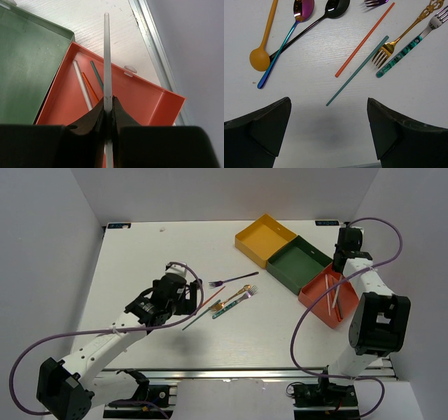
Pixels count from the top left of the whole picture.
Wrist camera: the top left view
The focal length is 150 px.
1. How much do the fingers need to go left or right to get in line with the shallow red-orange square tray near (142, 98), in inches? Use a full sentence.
To be in line with the shallow red-orange square tray near (142, 98), the fingertips should slide 2.2 in right.
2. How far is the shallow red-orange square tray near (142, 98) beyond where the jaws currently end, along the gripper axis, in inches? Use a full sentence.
The approach-axis offset between the TCP and the shallow red-orange square tray near (142, 98) is 2.8 in.
